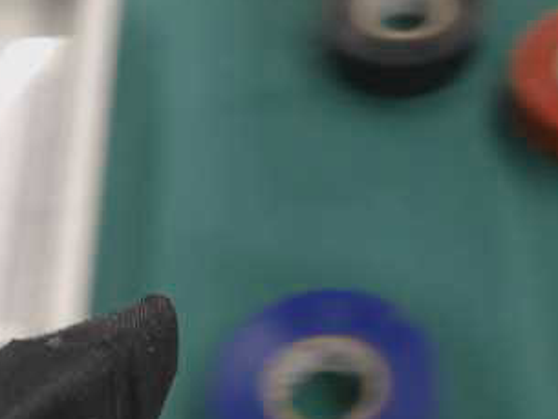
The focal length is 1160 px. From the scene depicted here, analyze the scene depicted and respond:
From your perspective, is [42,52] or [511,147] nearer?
[511,147]

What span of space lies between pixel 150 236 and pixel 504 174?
13.8 centimetres

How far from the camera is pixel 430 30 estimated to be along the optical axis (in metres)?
0.47

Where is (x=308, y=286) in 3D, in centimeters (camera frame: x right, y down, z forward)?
(1.1, 2.8, 42.5)

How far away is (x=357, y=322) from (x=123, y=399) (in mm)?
251

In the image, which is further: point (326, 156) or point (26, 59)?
point (26, 59)

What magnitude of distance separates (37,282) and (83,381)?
0.32 metres

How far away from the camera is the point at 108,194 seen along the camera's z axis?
0.46 metres

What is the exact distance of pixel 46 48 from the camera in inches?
20.20

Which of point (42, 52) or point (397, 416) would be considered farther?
point (42, 52)

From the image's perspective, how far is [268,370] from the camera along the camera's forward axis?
1.260 ft

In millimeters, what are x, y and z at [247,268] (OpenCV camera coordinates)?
(-11, 22, 433)

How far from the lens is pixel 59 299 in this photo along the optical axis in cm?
38.1

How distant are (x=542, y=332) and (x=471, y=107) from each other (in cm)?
11.0

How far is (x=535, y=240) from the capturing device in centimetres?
42.8

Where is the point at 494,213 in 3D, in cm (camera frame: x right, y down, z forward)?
(8.2, 0.1, 43.8)

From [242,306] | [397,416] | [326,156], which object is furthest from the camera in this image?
[326,156]

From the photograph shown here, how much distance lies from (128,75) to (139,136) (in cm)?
3.5

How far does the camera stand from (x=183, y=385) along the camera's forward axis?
405mm

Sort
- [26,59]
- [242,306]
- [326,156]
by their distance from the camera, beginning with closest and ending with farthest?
[242,306], [326,156], [26,59]

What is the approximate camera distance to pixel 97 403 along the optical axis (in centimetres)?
13.2

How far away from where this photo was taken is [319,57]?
49.6 centimetres

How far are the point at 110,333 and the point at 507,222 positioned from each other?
0.31 metres
